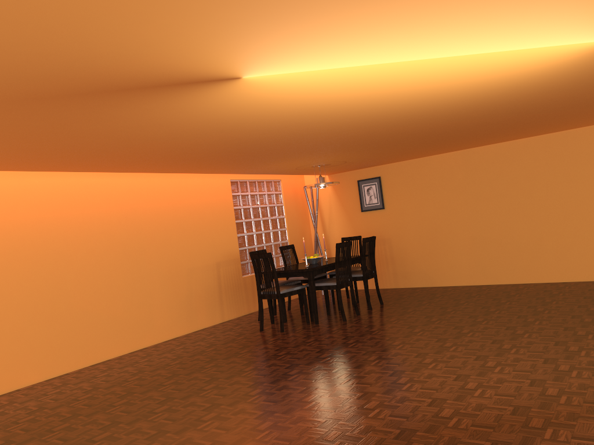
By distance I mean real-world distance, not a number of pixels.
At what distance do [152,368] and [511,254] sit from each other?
4.34 meters

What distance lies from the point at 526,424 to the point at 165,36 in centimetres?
223

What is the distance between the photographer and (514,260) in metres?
6.20

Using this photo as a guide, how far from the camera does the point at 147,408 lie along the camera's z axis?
10.7 ft

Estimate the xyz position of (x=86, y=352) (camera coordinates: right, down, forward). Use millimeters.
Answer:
(-1917, 1179, 4678)

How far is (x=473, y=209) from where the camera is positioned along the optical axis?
644 cm

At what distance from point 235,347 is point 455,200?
3504mm

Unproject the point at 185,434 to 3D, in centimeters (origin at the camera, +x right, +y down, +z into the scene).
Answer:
(-60, 113, 275)

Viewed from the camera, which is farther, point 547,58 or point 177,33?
point 547,58

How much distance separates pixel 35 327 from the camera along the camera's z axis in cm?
433

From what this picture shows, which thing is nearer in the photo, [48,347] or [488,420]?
[488,420]

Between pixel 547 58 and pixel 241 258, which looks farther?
pixel 241 258

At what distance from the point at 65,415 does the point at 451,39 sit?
3163 mm

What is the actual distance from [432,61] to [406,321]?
9.87 feet

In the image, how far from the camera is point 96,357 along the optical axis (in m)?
4.75

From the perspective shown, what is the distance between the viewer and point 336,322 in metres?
5.25

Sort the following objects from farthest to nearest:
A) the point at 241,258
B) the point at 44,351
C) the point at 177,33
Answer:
the point at 241,258
the point at 44,351
the point at 177,33

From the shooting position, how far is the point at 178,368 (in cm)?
419

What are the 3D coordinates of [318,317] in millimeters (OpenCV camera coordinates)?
(238, 1044, 5629)

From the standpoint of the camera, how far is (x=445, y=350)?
371 cm

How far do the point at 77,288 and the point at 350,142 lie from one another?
2.81 meters

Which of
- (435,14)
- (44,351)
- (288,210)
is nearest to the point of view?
(435,14)

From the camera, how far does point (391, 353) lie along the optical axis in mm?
3814
